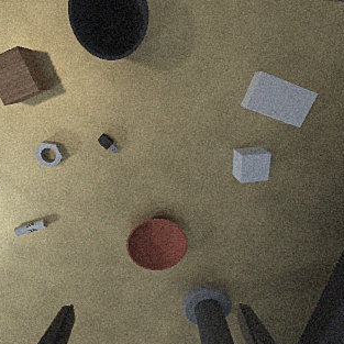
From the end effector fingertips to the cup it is 0.34 m.
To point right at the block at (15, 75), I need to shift 0.16 m left and 0.10 m up.
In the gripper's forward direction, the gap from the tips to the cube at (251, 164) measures 0.28 m.
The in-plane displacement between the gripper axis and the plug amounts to 0.06 m left and 0.01 m up.
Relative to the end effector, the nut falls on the left.
